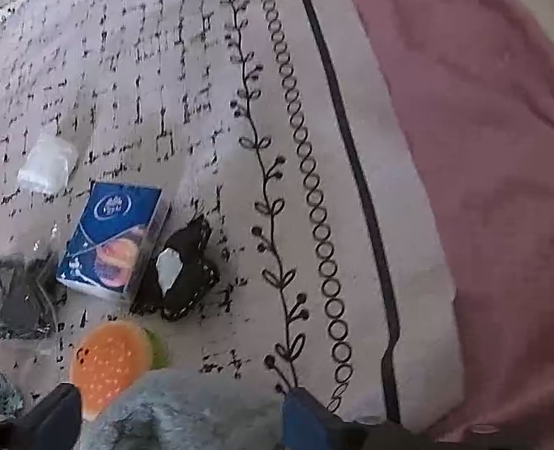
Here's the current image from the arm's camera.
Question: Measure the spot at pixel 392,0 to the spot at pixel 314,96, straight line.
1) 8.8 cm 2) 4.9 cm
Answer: 1)

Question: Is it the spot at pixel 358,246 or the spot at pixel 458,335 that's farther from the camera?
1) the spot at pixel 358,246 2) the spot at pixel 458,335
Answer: 1)

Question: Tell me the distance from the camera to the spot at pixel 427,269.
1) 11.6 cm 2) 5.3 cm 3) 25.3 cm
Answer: 3)

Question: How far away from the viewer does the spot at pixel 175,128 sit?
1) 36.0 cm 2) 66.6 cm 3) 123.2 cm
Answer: 1)

